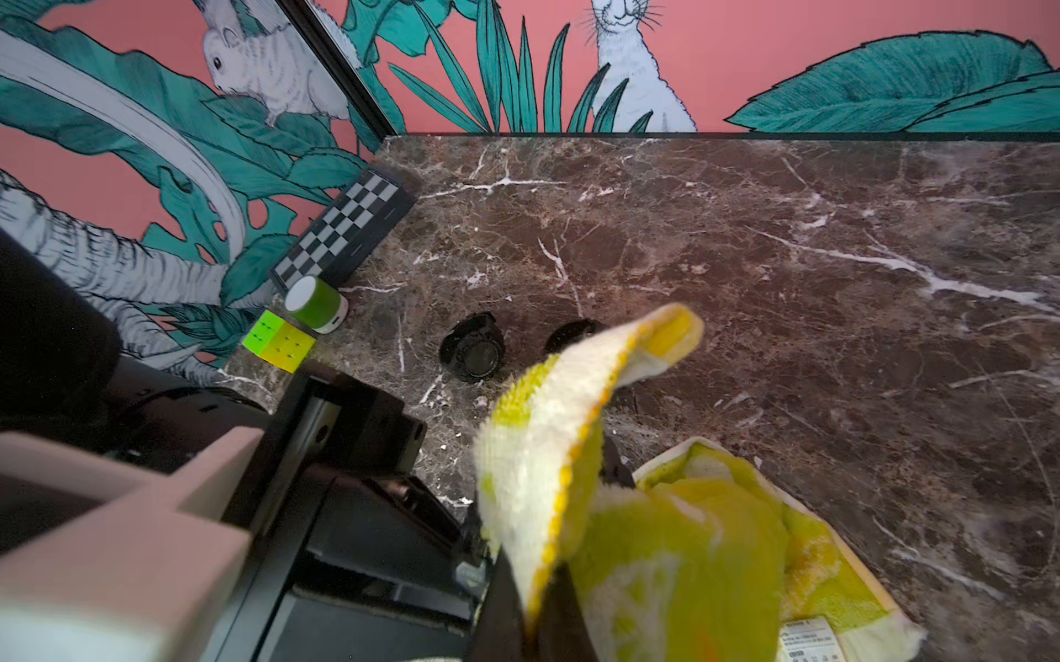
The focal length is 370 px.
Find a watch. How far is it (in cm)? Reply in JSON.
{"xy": [474, 356], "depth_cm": 38.3}
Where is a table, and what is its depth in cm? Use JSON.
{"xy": [803, 287], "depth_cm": 32.7}
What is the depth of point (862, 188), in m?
0.344
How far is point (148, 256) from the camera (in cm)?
54.2
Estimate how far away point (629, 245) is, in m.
0.415
